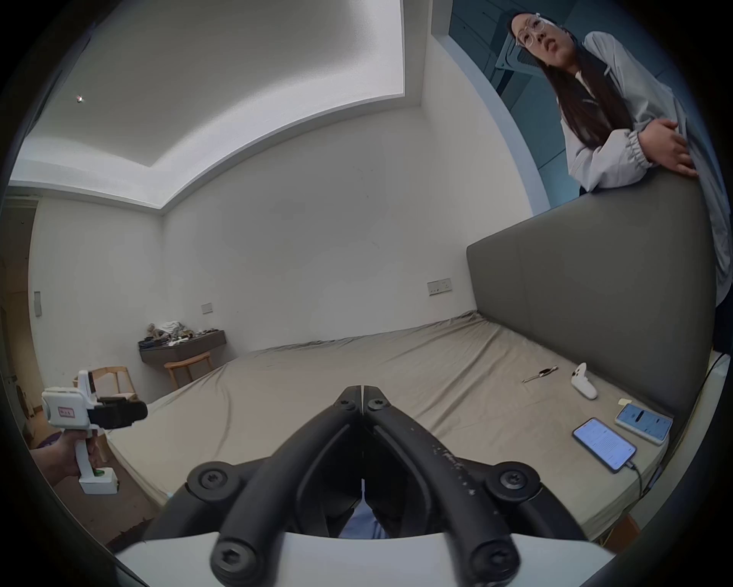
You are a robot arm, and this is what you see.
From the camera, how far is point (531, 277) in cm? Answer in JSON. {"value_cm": 66.8}
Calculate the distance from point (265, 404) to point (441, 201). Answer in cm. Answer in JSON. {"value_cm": 166.2}
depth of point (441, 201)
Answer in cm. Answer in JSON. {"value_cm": 147.4}
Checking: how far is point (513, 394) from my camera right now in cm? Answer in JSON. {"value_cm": 47.7}
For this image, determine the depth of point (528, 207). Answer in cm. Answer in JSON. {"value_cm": 66.4}
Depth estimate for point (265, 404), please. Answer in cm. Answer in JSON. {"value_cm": 74.2}
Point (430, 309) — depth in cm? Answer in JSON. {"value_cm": 154.8}
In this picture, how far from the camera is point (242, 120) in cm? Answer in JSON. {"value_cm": 145.7}
